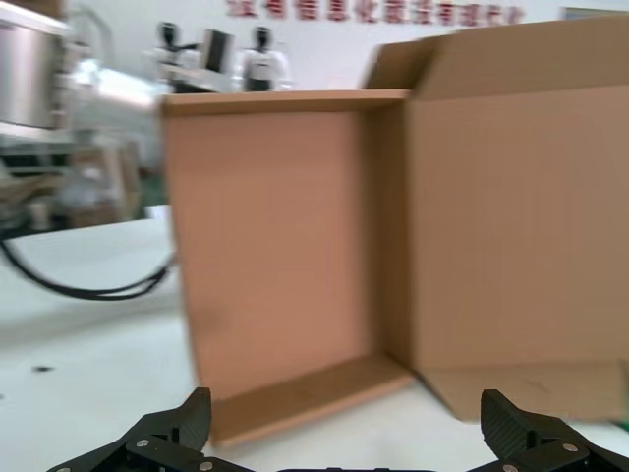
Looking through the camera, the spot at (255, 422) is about 287 millimeters away.
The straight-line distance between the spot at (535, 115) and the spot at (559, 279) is 144 millimeters.
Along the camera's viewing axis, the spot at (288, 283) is 327 millimeters out.
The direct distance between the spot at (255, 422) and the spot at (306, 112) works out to 244 millimeters.
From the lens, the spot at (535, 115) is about 300 millimeters away.
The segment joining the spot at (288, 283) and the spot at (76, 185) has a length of 1753 millimeters.
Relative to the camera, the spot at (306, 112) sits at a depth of 311 millimeters.
